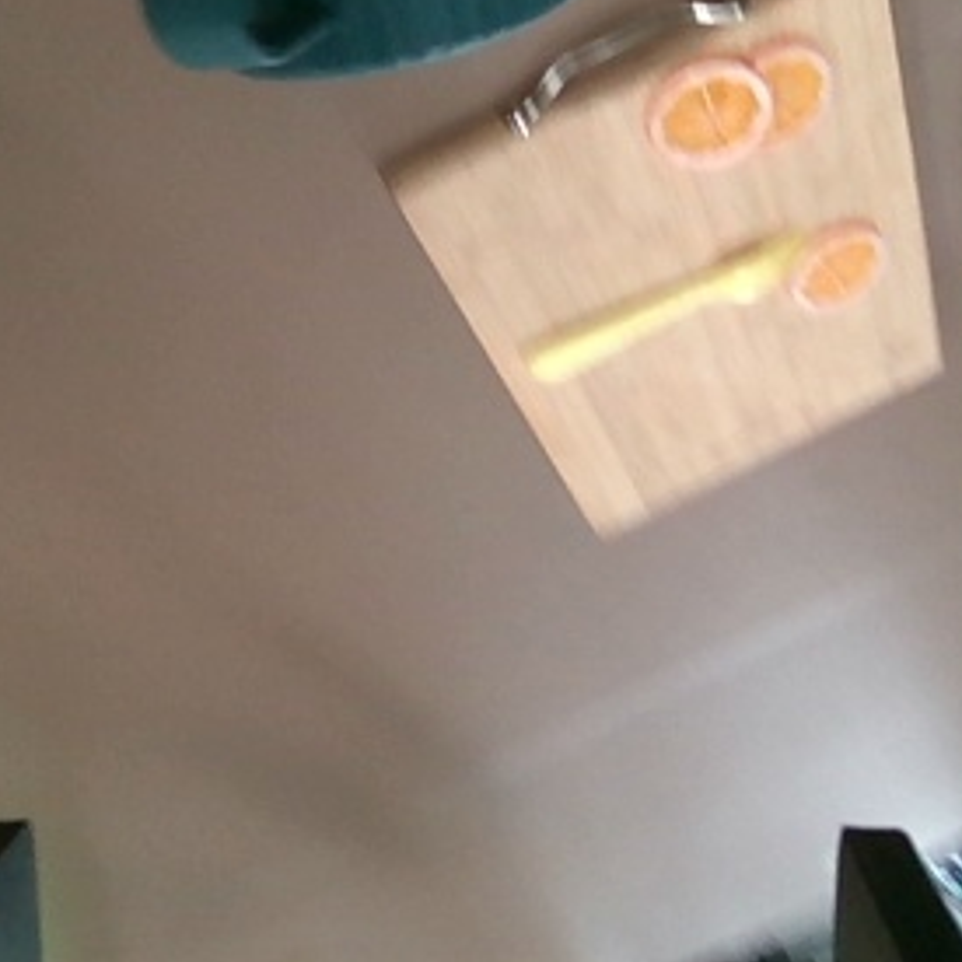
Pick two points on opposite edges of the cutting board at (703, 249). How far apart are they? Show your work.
True size ~ 23.8 cm
Opposite edges: (490, 358), (908, 145)
Apparent size = sqrt((908 - 490)**2 + (358 - 145)**2) = 469 px
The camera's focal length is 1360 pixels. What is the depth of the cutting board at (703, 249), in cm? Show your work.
Depth = focal length * true size / apparent size = 1360 * 23.8 / 469 = 69.0 cm
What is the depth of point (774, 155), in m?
0.657
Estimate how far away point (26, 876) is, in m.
0.149
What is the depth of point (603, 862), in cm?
131.0
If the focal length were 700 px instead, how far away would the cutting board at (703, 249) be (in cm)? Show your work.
Depth = focal length * true size / apparent size = 700 * 23.8 / 469 = 35.5 cm
